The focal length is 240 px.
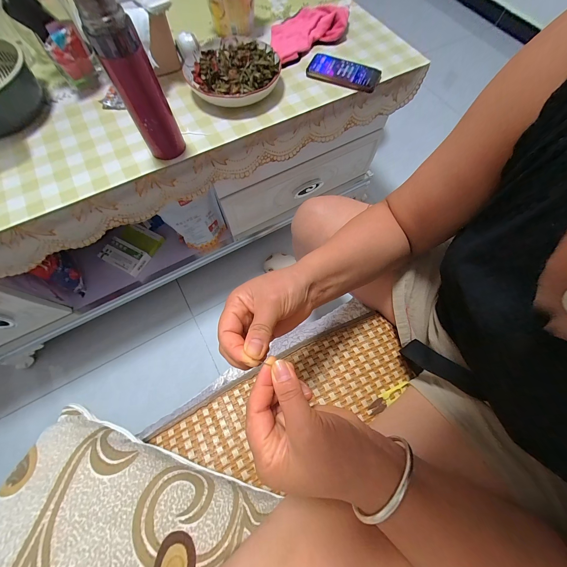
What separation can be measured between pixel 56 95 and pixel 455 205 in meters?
0.839

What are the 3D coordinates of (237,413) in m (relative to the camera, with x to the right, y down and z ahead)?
(-0.075, 0.214, 0.402)

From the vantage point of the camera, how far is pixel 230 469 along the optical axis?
36.0 centimetres

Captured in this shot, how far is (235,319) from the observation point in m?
0.230

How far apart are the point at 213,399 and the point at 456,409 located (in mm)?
353

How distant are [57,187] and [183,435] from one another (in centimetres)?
50.0

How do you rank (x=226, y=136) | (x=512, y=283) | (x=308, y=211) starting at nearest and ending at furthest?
(x=512, y=283)
(x=308, y=211)
(x=226, y=136)

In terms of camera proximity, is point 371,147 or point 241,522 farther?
point 371,147

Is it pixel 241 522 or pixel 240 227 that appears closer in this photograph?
pixel 241 522

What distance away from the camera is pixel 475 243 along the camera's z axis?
25.8 cm

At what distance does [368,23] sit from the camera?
2.265ft

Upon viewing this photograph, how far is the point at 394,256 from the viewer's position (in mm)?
339

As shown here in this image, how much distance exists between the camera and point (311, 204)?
44.8 cm

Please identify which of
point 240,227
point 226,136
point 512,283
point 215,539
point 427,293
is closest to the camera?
point 512,283

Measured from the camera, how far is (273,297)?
22.6cm

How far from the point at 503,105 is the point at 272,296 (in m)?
0.254

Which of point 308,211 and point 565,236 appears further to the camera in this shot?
point 308,211

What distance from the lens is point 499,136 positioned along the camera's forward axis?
0.208m

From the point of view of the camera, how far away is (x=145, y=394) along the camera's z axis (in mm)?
794

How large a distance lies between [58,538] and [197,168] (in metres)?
0.572

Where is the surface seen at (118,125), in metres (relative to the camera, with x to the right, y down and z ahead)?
(-0.352, -0.338, 0.519)

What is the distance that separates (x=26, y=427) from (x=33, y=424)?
19mm

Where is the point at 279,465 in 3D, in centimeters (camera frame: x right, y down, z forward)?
(-0.3, 13.2, 17.6)
